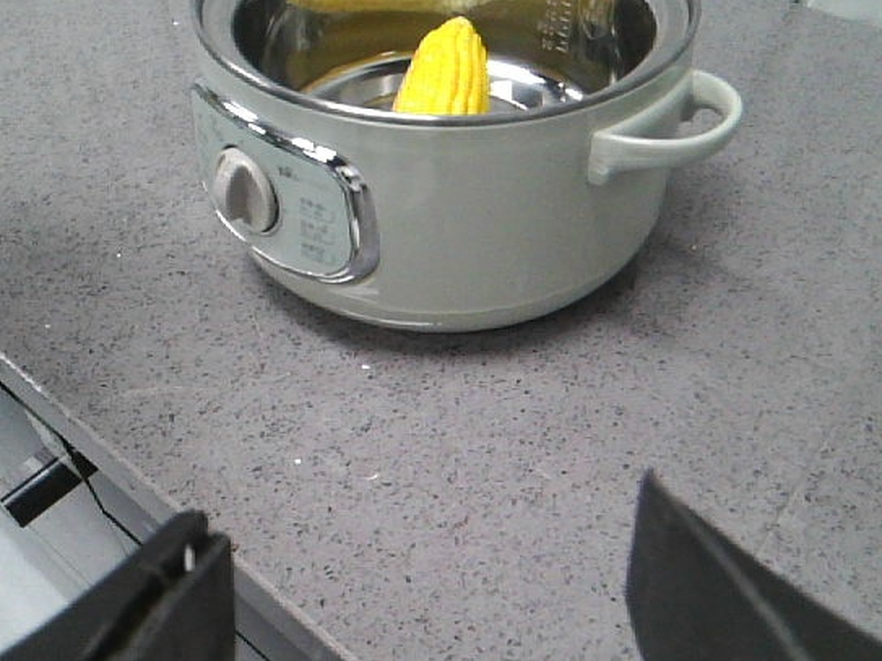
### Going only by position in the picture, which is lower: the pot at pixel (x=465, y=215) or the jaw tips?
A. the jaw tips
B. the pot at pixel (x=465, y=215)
A. the jaw tips

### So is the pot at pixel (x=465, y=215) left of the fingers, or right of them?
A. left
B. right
B. right

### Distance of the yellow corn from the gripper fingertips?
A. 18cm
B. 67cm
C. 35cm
C. 35cm

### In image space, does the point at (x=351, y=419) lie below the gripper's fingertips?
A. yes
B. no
B. no

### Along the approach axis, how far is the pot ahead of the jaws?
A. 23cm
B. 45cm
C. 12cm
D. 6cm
A. 23cm

